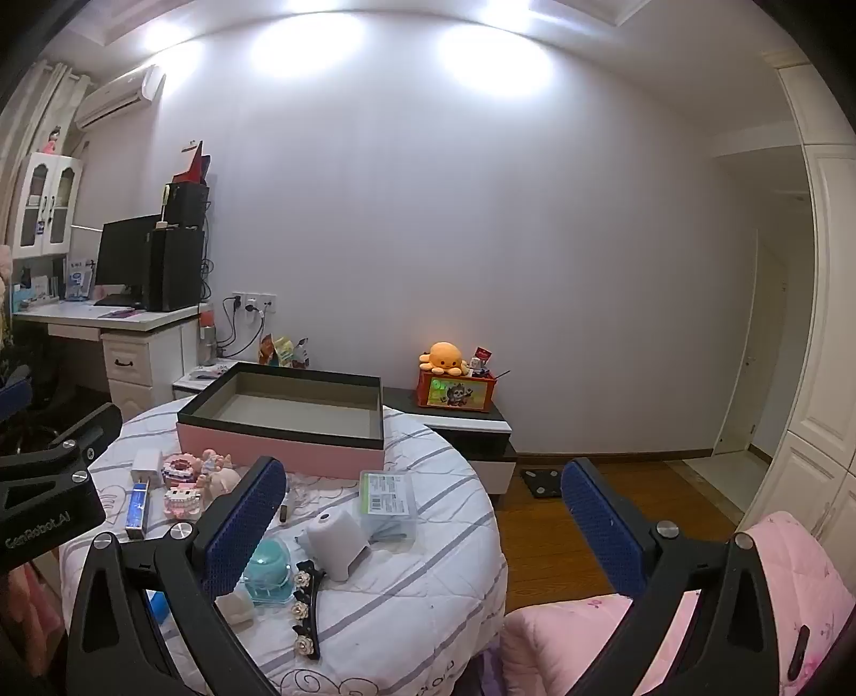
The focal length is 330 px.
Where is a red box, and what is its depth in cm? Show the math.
Position in the image: (461, 392)
Endpoints: (416, 388), (491, 394)
Size in pixels = √((491 - 416)² + (394 - 388)²) = 75 px
Actual size ≈ 33.7 cm
Distance = focal length × actual size / size in pixels = 330 × 33.7 / 75 = 148.3 cm
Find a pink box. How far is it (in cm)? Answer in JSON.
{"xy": [313, 421], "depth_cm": 50.9}
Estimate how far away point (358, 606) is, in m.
0.212
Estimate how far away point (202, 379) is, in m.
1.199
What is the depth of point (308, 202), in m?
1.336
